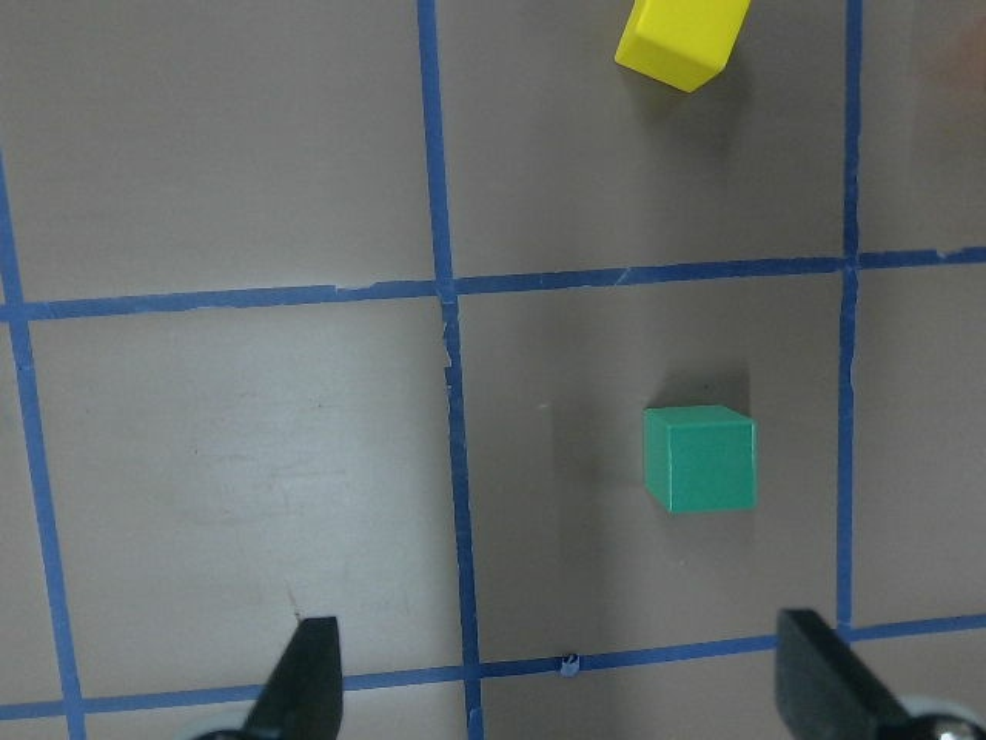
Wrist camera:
Left or right: which way must the jaws travel to line up with the green cube at <700, 447>?
(A) left
(B) right
-> B
how far in front of the tool tip is the green cube at <700, 447>, along the approach
(A) 329 mm
(B) 155 mm
(C) 226 mm
(D) 480 mm
-> C
